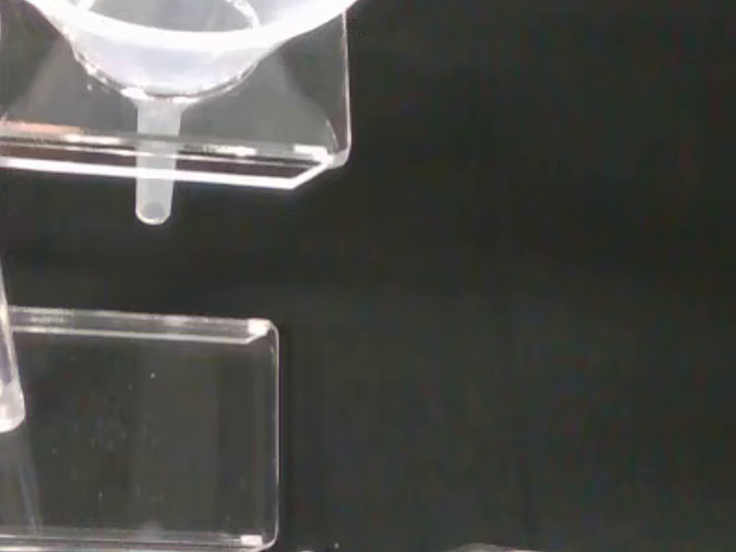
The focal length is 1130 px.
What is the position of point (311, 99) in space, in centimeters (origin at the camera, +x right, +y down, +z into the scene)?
(-1.3, -4.1, 26.4)

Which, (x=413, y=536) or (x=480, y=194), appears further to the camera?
(x=480, y=194)

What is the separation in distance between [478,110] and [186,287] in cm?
17.7

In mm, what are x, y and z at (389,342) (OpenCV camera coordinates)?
(9, 27, 454)

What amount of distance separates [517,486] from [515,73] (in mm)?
231

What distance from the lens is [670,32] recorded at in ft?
1.99

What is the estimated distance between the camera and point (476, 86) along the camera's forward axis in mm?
559

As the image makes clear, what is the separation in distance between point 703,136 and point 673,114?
18 millimetres

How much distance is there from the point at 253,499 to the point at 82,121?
191 mm

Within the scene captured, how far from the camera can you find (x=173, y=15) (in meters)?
0.27

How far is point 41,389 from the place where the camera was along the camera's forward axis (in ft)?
1.36

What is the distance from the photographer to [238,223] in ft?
1.58

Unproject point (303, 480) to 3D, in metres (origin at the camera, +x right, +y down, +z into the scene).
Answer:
(-0.023, 0.074, 0.409)

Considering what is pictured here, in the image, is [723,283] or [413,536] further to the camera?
[723,283]

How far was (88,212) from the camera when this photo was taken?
0.47 metres

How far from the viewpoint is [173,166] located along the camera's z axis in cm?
25.2

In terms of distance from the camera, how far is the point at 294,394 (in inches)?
16.99

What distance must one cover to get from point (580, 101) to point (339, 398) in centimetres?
21.7

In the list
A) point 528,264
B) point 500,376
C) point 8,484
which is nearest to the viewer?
point 8,484

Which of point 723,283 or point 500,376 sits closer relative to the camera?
point 500,376

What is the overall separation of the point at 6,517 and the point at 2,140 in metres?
0.18

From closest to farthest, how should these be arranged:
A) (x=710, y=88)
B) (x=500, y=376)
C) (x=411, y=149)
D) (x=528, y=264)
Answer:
1. (x=500, y=376)
2. (x=528, y=264)
3. (x=411, y=149)
4. (x=710, y=88)

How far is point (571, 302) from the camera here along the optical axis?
1.583 ft
